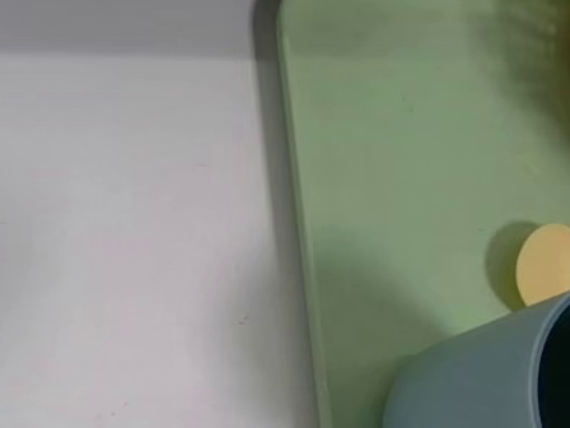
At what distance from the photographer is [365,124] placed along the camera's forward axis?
34.1 cm

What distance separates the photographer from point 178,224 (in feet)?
1.001

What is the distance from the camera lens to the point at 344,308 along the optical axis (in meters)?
0.311

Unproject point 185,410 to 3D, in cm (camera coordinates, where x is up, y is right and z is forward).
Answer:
(-6.9, -3.5, 28.3)

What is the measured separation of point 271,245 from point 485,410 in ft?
0.373

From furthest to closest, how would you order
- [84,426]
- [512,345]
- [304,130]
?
1. [304,130]
2. [84,426]
3. [512,345]

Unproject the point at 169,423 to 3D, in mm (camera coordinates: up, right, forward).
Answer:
(-73, -40, 280)

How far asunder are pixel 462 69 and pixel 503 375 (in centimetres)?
18.0

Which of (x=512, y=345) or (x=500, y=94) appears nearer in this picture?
(x=512, y=345)

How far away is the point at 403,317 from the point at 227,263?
71 mm

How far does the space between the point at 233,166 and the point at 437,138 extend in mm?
89

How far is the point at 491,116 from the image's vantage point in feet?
1.188

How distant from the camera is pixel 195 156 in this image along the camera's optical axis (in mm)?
316

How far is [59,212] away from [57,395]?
0.066 m

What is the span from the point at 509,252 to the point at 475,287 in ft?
0.076

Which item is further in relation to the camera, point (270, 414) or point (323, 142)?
point (323, 142)

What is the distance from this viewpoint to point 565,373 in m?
0.272

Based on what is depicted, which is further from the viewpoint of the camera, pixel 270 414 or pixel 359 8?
pixel 359 8

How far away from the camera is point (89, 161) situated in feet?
0.993

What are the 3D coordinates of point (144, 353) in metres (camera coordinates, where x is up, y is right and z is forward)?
(-0.049, -0.050, 0.285)

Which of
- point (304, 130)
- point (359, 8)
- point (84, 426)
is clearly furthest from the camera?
point (359, 8)

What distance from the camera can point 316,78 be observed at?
34.0 centimetres

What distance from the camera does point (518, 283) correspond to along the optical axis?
326 mm
